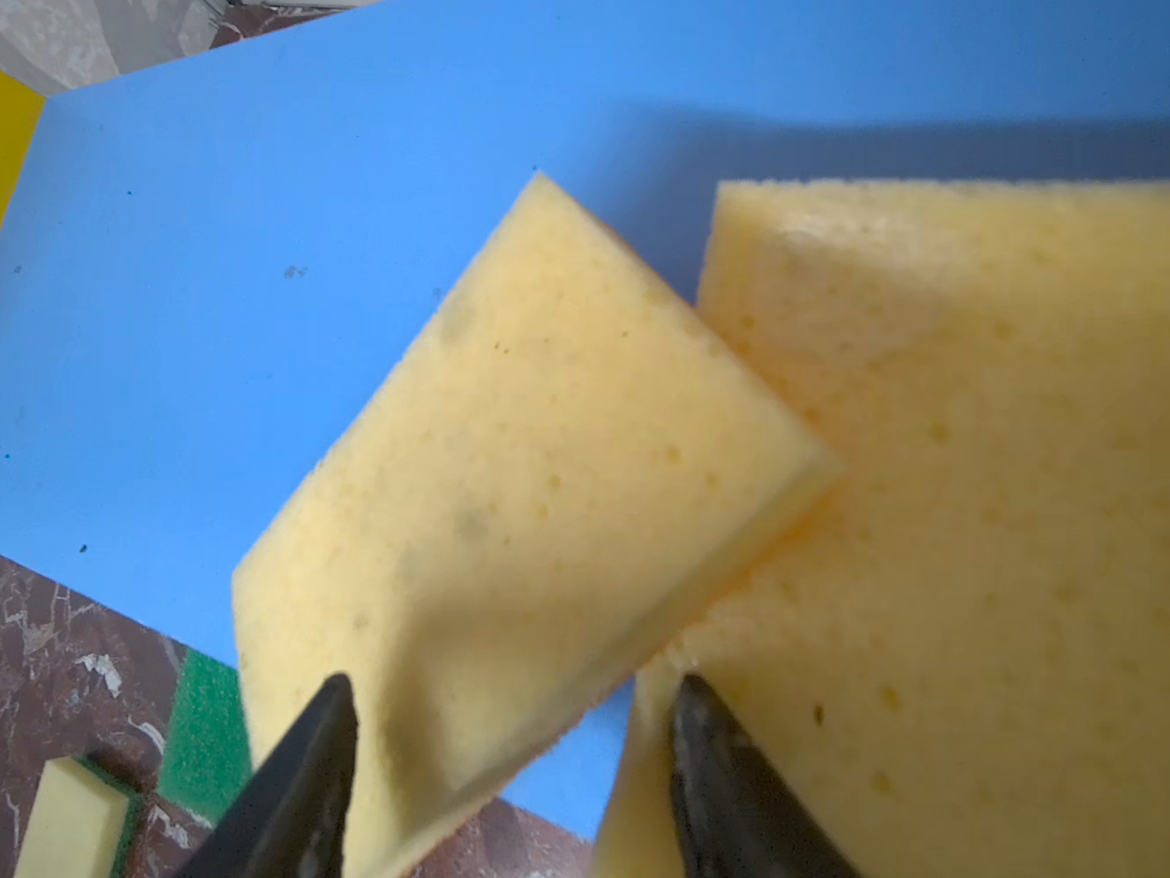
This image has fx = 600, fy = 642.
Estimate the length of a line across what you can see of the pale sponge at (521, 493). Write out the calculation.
Physical span ≈ 11.4 cm
Edges: (258, 759), (697, 317)
Apparent span = √((697 - 258)² + (759 - 317)²) = 623 px
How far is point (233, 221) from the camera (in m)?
0.211
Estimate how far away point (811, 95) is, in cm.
12.5
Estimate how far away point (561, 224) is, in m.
0.115
